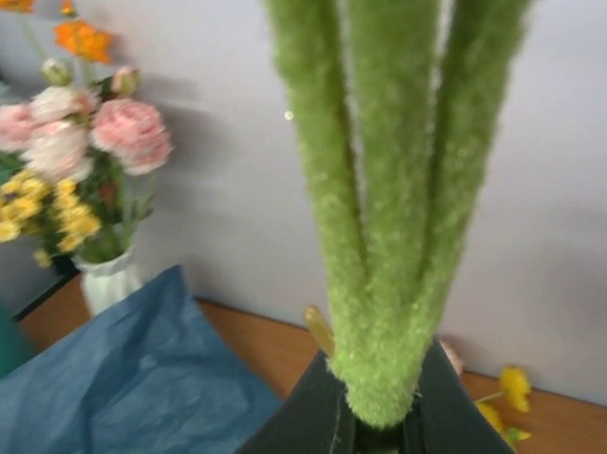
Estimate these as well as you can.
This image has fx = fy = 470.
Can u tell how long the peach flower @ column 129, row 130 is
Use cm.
10.1cm.
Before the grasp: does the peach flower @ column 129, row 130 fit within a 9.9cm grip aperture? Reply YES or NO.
YES.
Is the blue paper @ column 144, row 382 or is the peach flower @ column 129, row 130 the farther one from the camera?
The blue paper.
